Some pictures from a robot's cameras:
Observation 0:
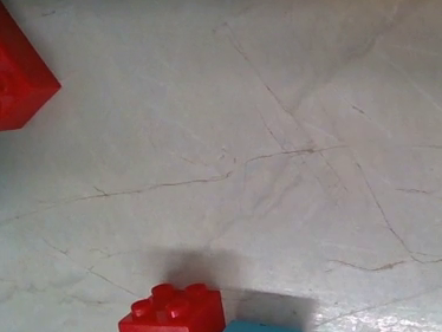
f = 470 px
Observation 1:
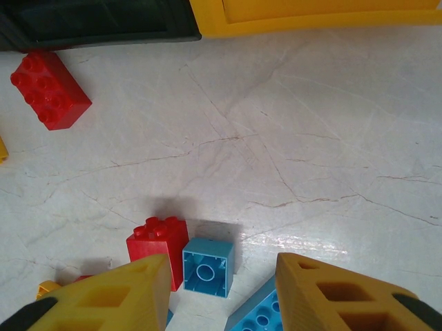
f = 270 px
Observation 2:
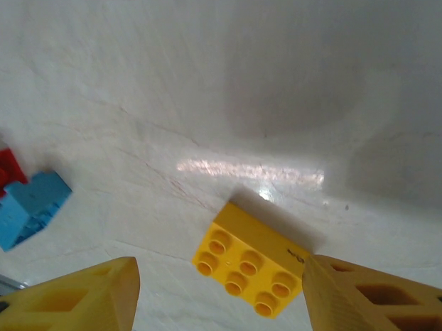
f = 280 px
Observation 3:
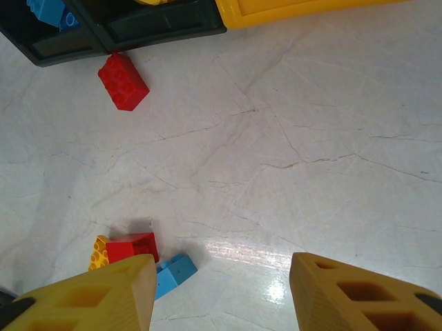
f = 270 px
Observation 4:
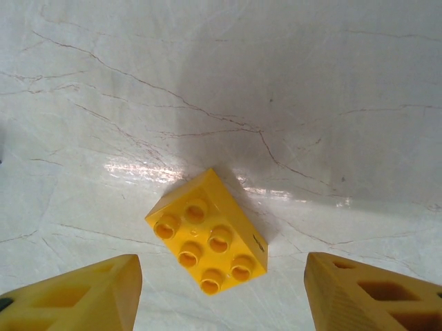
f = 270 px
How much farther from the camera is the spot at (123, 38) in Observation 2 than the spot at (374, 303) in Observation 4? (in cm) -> 6.7
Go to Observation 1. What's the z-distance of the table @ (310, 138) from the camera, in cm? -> 16.6
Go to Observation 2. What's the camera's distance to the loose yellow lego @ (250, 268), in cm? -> 12.5
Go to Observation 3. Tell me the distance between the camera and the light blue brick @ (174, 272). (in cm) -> 24.2
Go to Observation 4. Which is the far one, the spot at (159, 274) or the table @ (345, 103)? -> spot at (159, 274)
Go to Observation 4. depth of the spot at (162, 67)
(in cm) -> 11.0
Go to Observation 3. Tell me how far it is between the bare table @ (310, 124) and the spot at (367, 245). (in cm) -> 9.6
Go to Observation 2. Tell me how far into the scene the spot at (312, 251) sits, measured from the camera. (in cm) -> 13.0
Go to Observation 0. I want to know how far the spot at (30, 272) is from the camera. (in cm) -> 24.1
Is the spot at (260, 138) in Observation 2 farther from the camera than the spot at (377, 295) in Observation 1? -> Yep.
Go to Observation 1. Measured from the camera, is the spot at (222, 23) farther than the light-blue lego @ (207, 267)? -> Nope.
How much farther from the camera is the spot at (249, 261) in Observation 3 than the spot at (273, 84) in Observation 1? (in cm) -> 7.2
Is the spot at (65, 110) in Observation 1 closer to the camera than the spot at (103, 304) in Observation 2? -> Nope.
